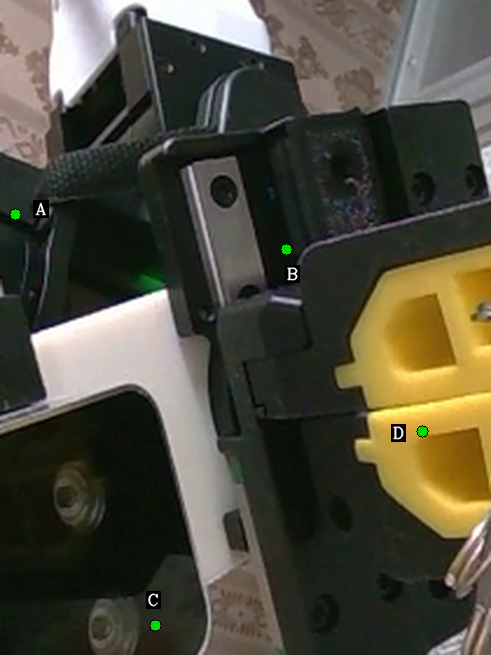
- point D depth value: 12.9 centimetres
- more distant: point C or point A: Point A
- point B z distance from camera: 16.9 centimetres
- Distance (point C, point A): 12.4 centimetres
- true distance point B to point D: 5.3 centimetres
